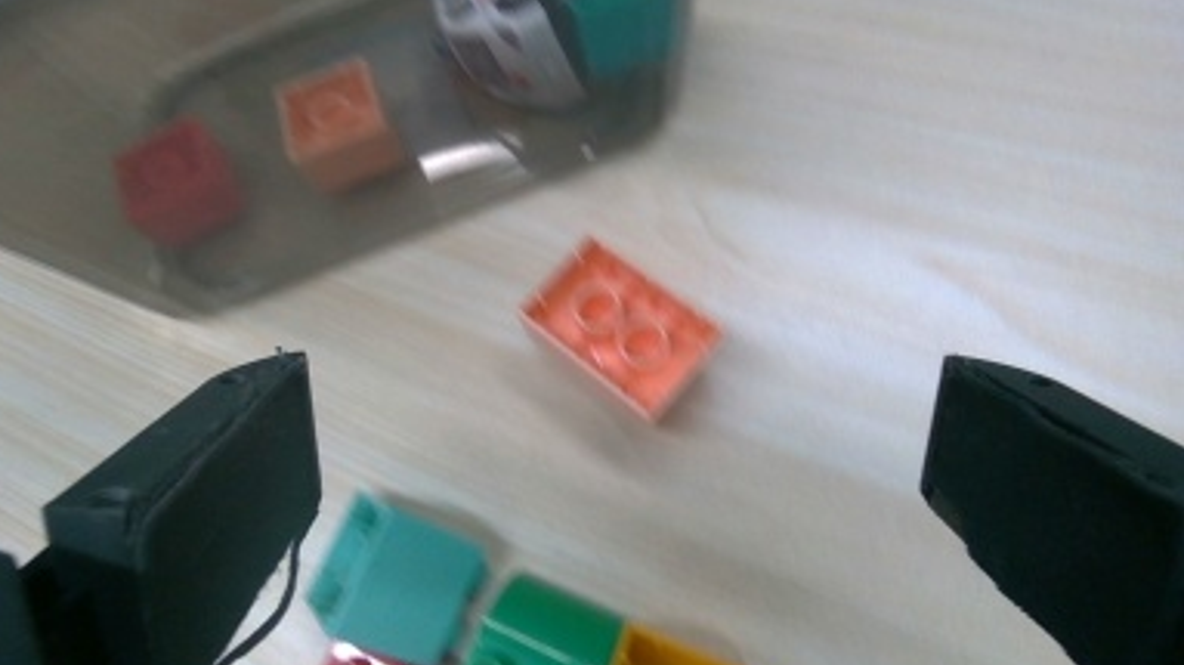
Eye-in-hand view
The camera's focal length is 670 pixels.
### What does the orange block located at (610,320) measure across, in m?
0.030 m or so.

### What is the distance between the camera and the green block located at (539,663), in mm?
The depth is 155 mm.

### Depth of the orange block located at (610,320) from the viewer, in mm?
About 182 mm from the camera.

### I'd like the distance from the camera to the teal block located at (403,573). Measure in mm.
162 mm from the camera.

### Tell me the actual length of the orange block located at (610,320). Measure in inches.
Roughly 1.9 in at its longest.

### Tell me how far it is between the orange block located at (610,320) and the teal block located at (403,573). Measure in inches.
I'd say 3.3 in.

